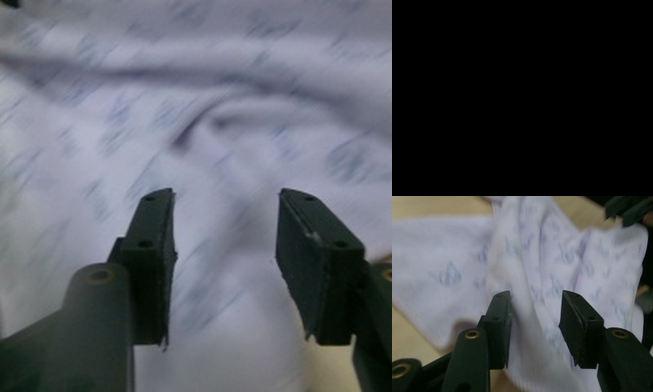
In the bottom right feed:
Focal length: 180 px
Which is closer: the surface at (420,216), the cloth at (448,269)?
The cloth at (448,269).
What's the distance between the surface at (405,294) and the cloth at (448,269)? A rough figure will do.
45 millimetres.
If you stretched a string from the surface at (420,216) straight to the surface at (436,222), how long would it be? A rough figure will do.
39 millimetres.
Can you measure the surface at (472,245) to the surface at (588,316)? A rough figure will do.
173 millimetres.
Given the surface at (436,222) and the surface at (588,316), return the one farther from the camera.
The surface at (436,222).
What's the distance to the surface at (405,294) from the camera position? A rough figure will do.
155 millimetres.
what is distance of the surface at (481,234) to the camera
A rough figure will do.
217 millimetres.
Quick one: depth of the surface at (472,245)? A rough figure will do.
208 millimetres.
